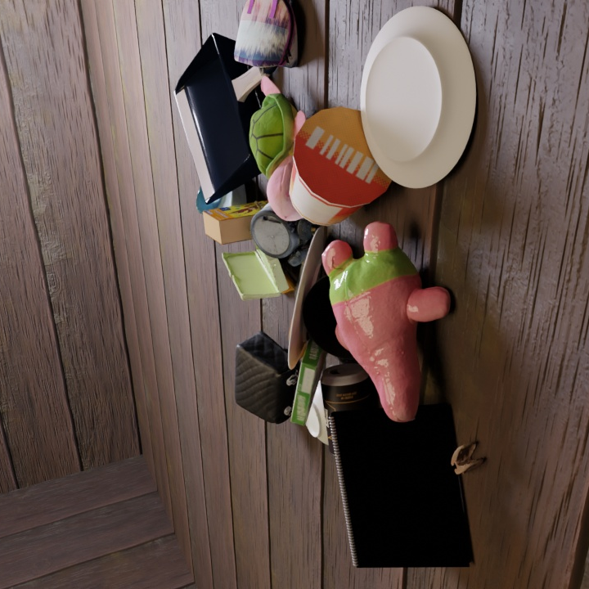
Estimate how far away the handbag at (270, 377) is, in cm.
140.9
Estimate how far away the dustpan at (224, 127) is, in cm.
126.3
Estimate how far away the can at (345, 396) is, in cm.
109.8
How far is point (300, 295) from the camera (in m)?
1.07
